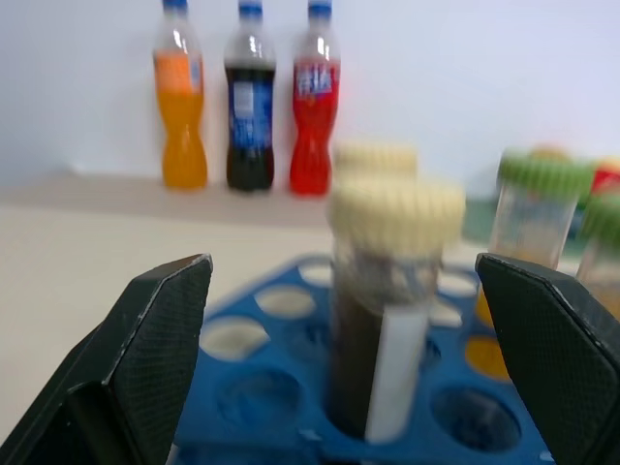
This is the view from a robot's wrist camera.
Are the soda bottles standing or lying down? All three soda bottles are standing upright.
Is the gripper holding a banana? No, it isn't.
What is the depth value of pixel (356, 96)? A rough figure will do. 546 millimetres
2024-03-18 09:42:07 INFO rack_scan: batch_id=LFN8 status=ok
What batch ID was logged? LFN8
Would you say the cream cap at (397, 215) lies more than 48 millimetres from where the camera is? True or false? true
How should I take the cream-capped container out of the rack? Grip it firmly around its sides and lift it straight up until it clears the hole.
